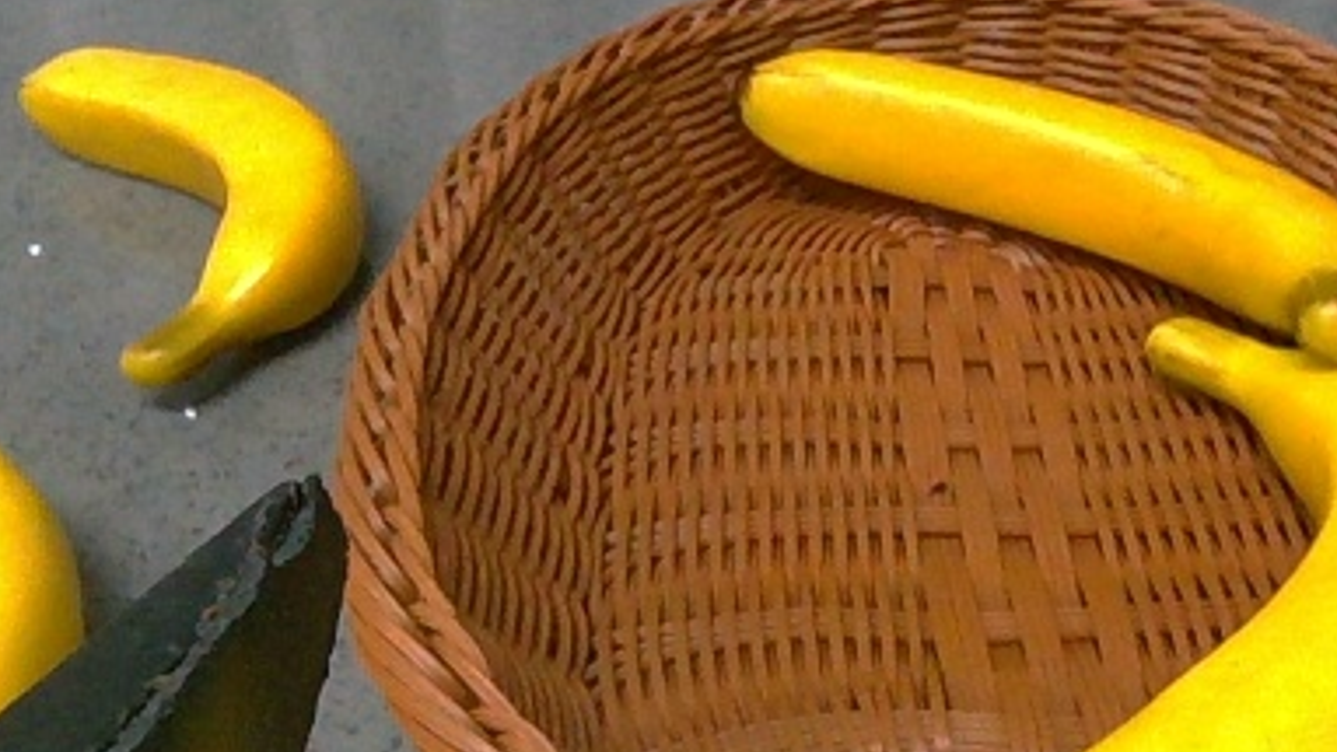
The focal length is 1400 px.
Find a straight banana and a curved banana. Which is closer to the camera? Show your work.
Straight banana: pixel (1065, 180), depth: about 36.9 cm
Curved banana: pixel (1275, 739), depth: about 20.6 cm
Depths: 20.6 < 36.9
Closer: curved banana
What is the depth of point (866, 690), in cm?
26.6
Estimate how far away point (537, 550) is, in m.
0.281
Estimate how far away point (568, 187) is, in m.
0.363
